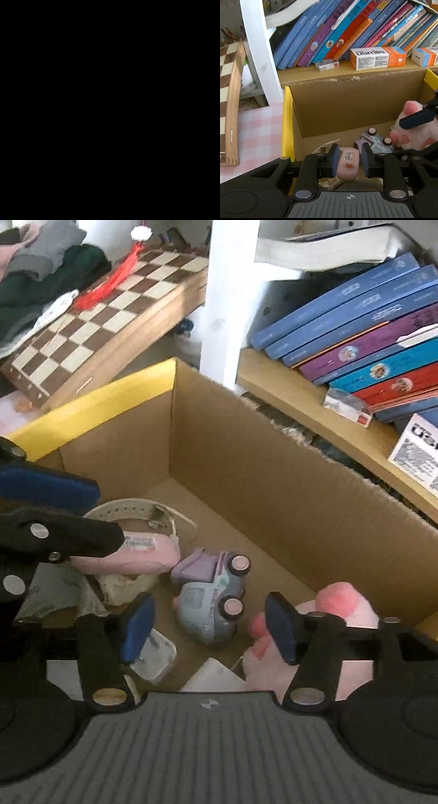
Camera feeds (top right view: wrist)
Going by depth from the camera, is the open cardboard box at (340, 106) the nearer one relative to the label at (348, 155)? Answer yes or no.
No
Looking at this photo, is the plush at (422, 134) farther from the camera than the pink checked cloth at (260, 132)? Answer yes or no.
No
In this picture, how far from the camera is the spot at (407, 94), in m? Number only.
0.26
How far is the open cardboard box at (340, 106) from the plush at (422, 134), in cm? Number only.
13
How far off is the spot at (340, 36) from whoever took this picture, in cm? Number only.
38
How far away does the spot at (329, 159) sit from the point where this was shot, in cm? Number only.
10
